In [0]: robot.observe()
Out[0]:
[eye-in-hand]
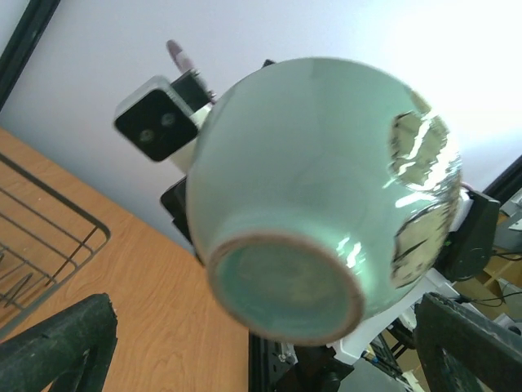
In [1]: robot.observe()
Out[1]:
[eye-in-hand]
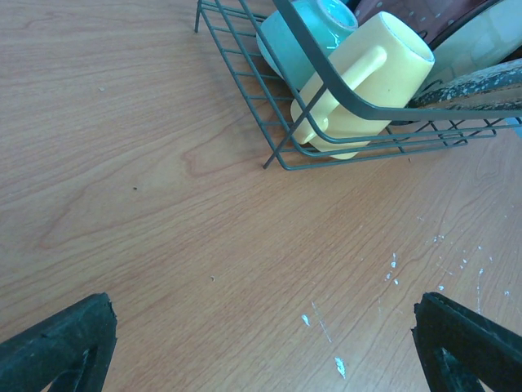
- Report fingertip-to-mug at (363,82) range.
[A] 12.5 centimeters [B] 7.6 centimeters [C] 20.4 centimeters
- C
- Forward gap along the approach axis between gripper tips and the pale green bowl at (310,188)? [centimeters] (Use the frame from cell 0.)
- 2.0 centimeters
